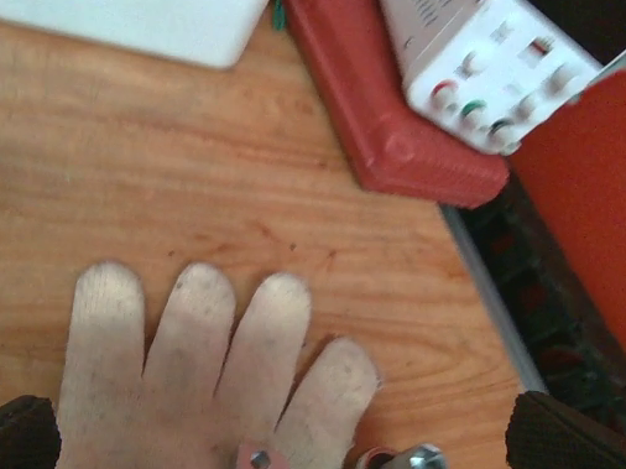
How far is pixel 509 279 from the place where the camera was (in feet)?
1.161

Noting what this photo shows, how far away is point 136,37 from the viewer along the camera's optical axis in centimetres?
27.9

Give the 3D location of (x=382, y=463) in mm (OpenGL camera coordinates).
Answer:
(28, -91, -189)

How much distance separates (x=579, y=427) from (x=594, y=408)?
0.861 ft

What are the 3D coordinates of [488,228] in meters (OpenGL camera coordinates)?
(0.131, 0.004, -0.372)

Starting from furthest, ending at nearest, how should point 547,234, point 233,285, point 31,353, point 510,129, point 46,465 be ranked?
point 547,234 > point 510,129 > point 233,285 > point 31,353 > point 46,465

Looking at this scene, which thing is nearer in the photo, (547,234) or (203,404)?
(203,404)

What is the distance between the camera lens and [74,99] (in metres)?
0.244

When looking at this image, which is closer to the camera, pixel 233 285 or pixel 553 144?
pixel 233 285

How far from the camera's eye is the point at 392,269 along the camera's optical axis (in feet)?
0.930

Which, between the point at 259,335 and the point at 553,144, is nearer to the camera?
the point at 259,335

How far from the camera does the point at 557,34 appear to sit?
274mm

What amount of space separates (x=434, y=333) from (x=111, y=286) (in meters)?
0.172

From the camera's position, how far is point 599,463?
0.231 ft

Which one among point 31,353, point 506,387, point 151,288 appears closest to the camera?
point 31,353

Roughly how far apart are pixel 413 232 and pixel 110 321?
201 mm

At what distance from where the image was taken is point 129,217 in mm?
217

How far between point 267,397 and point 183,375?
3.6cm

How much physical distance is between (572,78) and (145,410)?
11.12 inches

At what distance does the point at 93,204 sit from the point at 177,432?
109 millimetres

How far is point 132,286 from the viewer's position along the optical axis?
0.628ft

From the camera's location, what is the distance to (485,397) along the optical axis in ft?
0.842

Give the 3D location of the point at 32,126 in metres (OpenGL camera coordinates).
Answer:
(-0.134, 0.052, -0.221)
